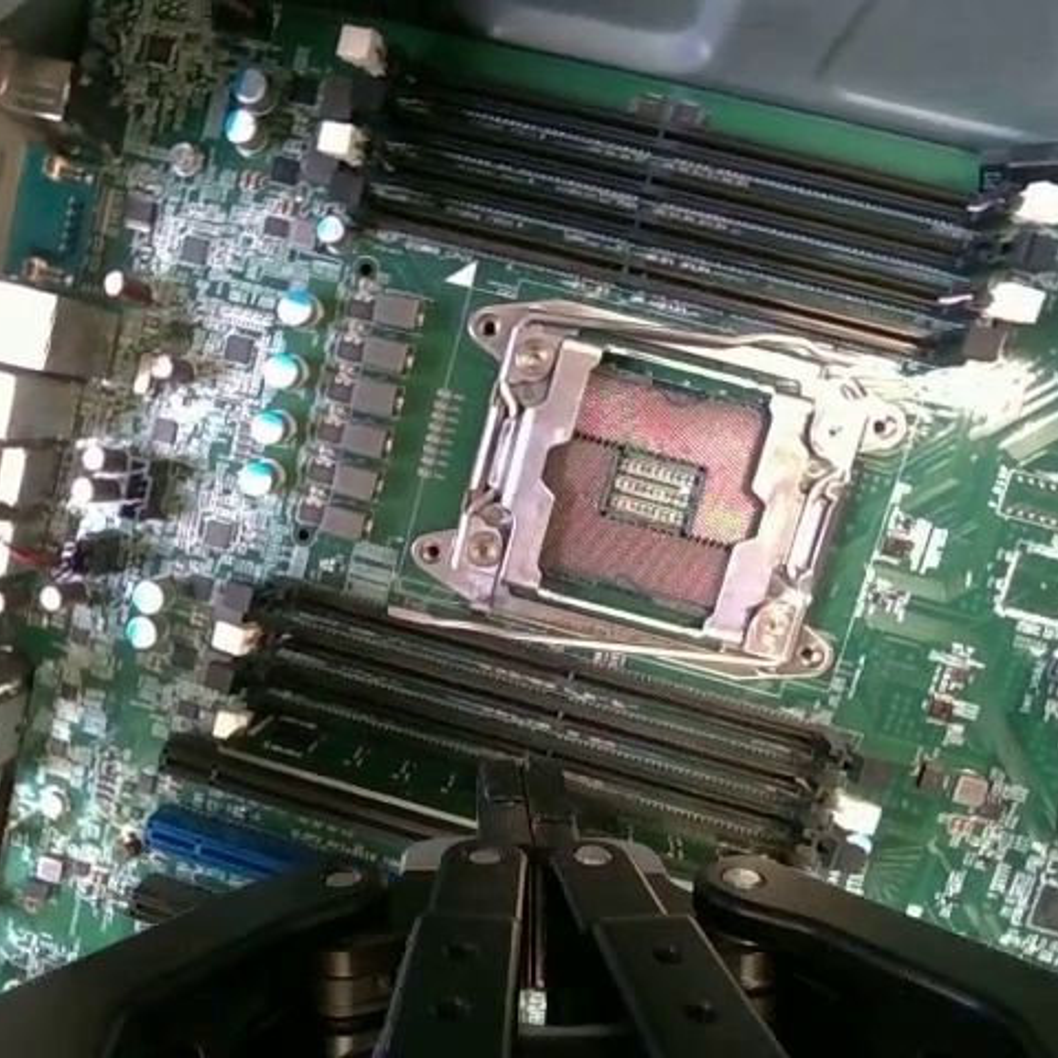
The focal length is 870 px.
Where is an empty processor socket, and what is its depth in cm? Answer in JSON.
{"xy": [668, 472], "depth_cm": 20.3}
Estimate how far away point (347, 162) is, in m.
0.197
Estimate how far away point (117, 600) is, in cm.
22.4
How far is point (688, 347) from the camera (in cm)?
20.0
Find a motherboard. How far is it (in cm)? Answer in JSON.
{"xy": [988, 664], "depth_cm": 20.0}
